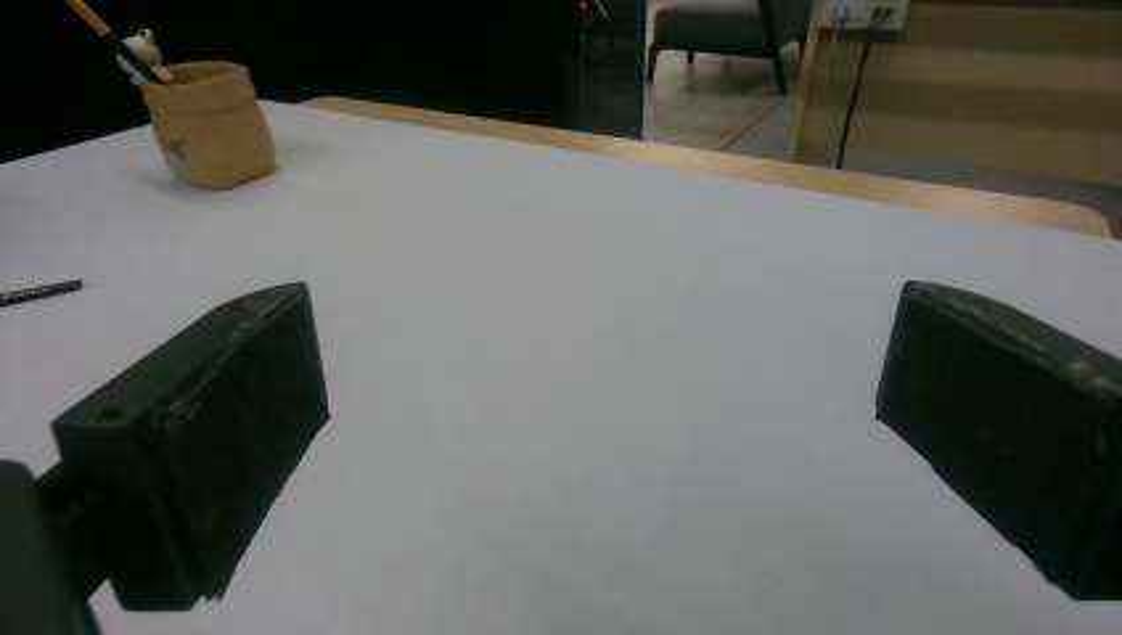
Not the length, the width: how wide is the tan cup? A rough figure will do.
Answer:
7 cm
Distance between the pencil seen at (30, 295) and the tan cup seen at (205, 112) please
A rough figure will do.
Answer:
17 cm
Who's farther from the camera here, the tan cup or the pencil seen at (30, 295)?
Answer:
The tan cup
